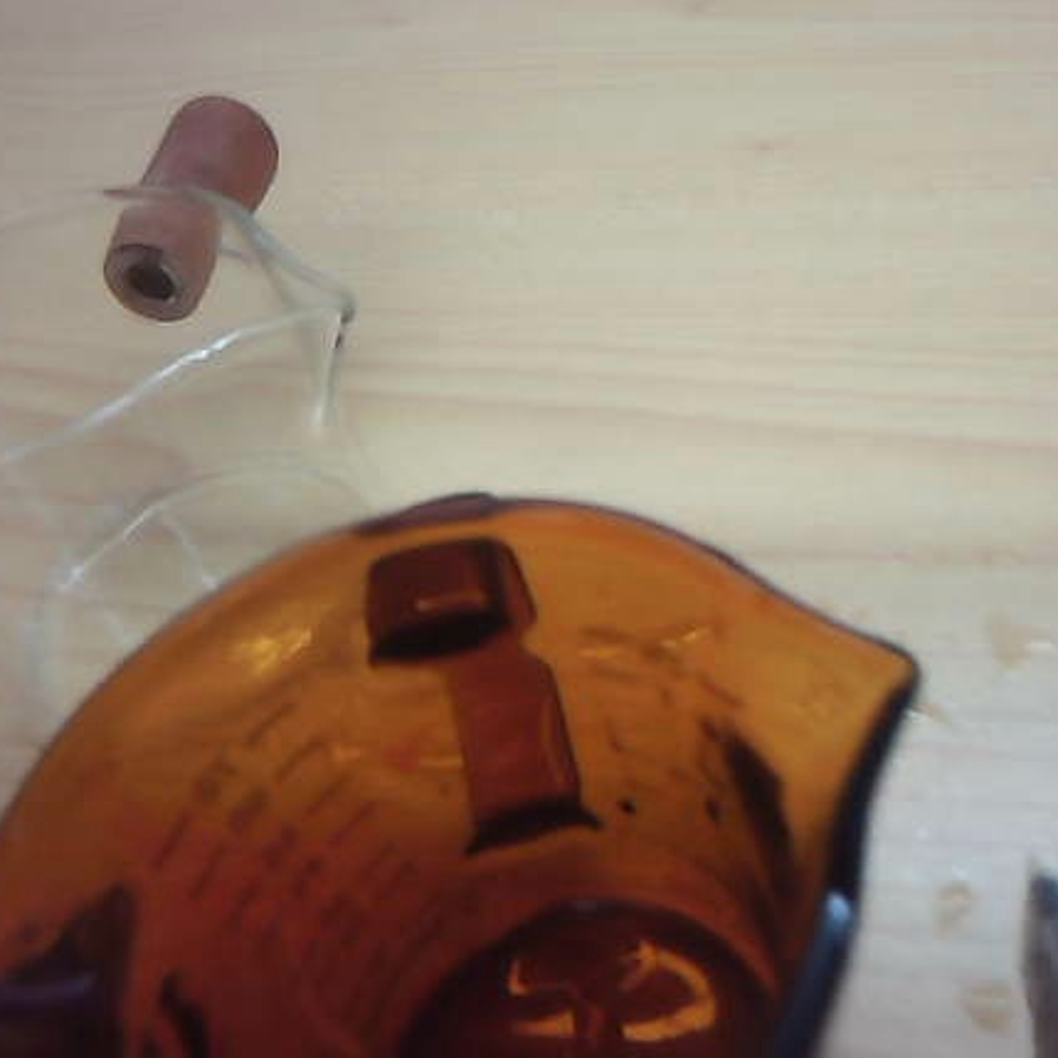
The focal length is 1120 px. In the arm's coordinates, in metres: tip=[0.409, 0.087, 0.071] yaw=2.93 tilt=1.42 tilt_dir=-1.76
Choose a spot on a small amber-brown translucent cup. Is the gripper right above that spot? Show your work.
Small amber-brown translucent cup: pixel (321, 775)
Spot straight below the gripper: below the image
Offset right in the image ≈ -0.022 m
Offset up in the image ≈ 0.008 m
Image right, in the arm's axes = (cos(yaw), sin(yaw)) = (cos(2.93), sin(2.93)) = (-0.978, 0.210)
Image up, in the arm's axes = (-sin(yaw), cos(yaw)) = (-0.210, -0.978)
Move = offset right × image right + offset up × image up = -0.022 × (-0.978, 0.210) + 0.008 × (-0.210, -0.978) = (0.020, -0.012) m
Target = tip + move = (0.409, 0.087) + (0.020, -0.012) = (0.429, 0.075) m
Distance to move = √(0.020² + (-0.012)²) = 0.023 m
Lined up (within 0.02 m)? 0.023 ≥ 0.02, so no
